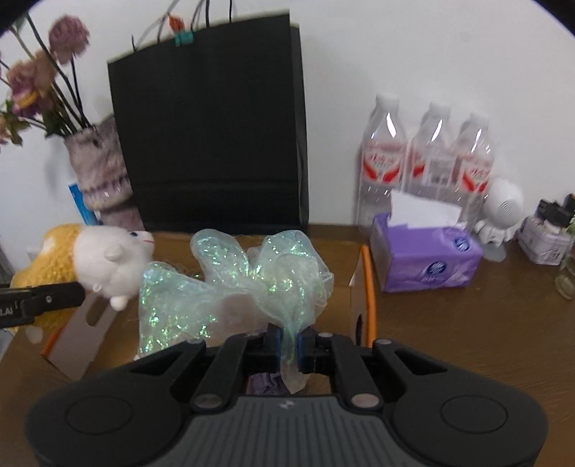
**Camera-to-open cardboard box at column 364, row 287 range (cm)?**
25.4cm

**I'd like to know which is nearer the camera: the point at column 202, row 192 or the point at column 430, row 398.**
the point at column 430, row 398

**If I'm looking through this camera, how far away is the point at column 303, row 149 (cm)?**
32.9cm

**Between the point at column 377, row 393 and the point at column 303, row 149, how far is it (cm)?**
32.3cm

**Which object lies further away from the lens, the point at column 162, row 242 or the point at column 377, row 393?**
the point at column 162, row 242

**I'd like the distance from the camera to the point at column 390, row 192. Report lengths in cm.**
35.0cm

